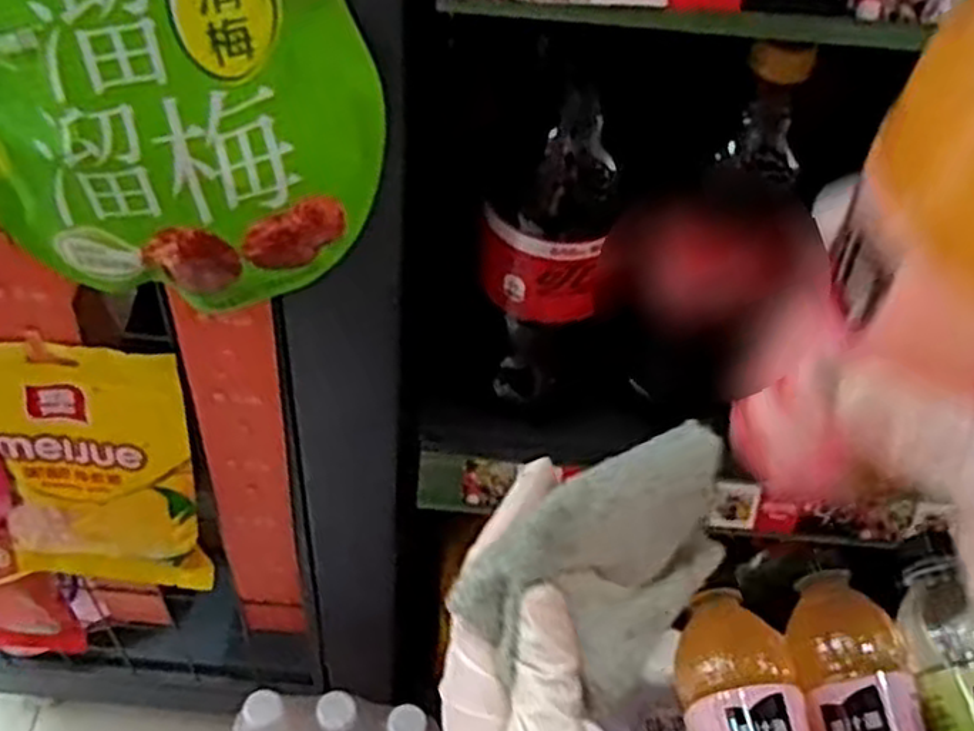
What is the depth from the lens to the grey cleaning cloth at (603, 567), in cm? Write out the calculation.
Edges: (493, 655), (721, 445)
True span across the view ≈ 11.4 cm
Apparent span = √((721 - 493)² + (655 - 445)²) = 310 px
Focal length ≈ 960 px
Depth = focal length × true span / apparent span = 960 × 11.4 / 310 = 35.3 cm
